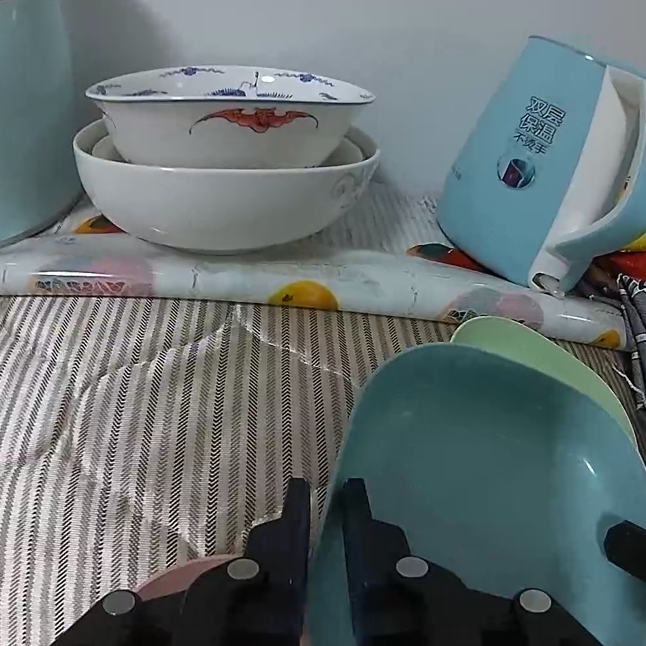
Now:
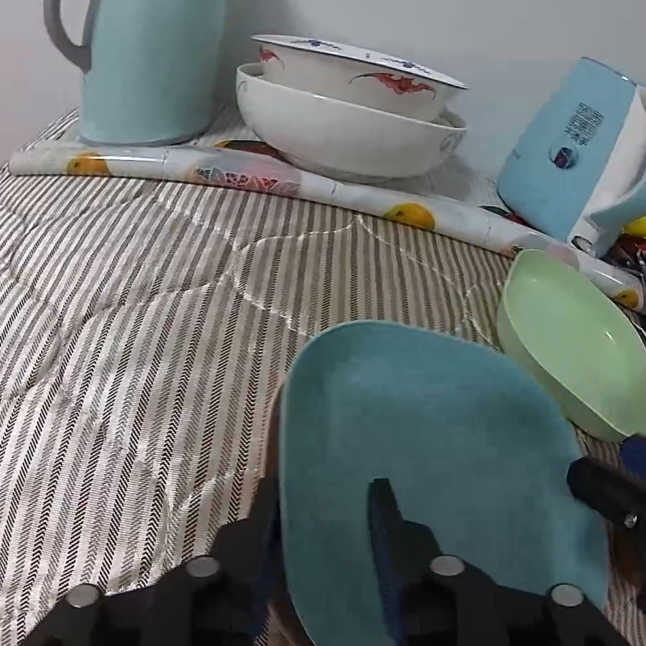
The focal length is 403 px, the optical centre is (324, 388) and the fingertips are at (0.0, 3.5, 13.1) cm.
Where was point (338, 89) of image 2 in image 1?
[179, 144]
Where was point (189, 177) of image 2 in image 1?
[34, 290]
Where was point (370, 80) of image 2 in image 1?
[216, 122]
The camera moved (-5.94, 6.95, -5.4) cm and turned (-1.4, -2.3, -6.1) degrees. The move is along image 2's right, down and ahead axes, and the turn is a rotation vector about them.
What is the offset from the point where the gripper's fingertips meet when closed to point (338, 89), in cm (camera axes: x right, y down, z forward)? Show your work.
In image 1: (179, 144)
Lens distortion: too large to triangulate
Depth ≈ 20.9 cm
Right of the camera ≈ 0.9 cm
Down from the camera ≈ -19.5 cm
Offset = (right, down, depth) − fingertips = (0.9, -19.5, 20.9) − (0.0, 3.5, 13.1) = (0.9, -23.0, 7.8) cm
Would closing now pinch that exact spot? no
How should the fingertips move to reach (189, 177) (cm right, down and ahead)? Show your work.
In image 1: (34, 290)
Lens distortion: too large to triangulate
Depth ≈ 24.3 cm
Right of the camera ≈ -9.5 cm
Down from the camera ≈ -14.8 cm
Offset = (right, down, depth) − fingertips = (-9.5, -14.8, 24.3) − (0.0, 3.5, 13.1) = (-9.5, -18.3, 11.2) cm
Would closing now pinch that exact spot? no
